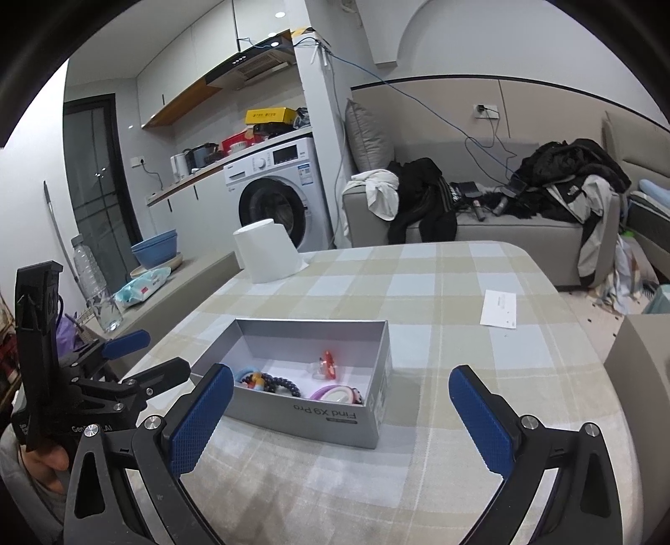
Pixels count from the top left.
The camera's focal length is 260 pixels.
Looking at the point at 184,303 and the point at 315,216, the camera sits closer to the point at 184,303.
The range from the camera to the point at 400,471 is 6.2 in.
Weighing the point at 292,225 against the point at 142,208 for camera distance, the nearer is the point at 292,225.
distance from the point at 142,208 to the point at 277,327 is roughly 94.0 in
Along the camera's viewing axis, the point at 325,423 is 6.9 in out.
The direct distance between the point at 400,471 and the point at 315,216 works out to 51.0 in.
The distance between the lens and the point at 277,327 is 11.0 in.
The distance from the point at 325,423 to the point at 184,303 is 19.0 in.
